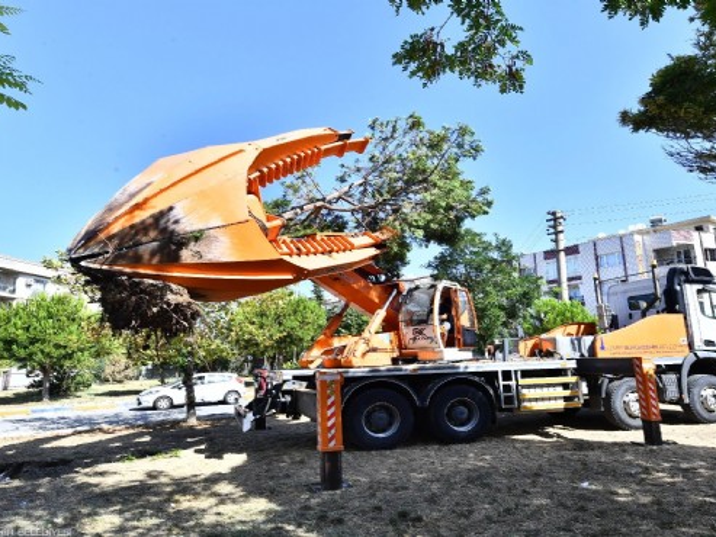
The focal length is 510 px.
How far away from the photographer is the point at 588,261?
5065 centimetres

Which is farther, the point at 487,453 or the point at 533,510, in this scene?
the point at 487,453

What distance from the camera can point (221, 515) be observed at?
588 cm

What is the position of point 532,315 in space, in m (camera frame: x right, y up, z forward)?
(8.98, -2.43, 25.78)

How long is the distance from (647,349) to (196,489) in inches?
378

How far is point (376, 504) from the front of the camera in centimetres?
608

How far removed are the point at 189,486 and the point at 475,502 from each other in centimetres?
406

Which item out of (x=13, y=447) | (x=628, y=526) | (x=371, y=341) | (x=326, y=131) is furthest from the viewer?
(x=13, y=447)

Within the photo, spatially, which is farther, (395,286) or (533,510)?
(395,286)

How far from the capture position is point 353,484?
23.3 feet

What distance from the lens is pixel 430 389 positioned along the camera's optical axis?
9.85 metres

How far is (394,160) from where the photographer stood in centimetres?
1506

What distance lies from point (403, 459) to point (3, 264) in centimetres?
6604

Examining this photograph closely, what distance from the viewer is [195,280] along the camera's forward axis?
6898mm

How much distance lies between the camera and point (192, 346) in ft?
47.9

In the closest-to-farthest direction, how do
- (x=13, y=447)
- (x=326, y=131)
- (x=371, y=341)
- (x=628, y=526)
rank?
(x=628, y=526)
(x=326, y=131)
(x=371, y=341)
(x=13, y=447)

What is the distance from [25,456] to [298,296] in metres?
28.9

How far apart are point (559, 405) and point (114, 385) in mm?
52476

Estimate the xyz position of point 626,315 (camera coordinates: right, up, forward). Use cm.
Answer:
(697, -122, 1291)

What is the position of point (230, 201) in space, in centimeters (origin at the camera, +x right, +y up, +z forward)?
(-174, 93, 699)

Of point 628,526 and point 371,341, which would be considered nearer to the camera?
point 628,526

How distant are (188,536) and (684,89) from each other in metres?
13.4

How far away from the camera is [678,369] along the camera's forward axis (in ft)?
36.9
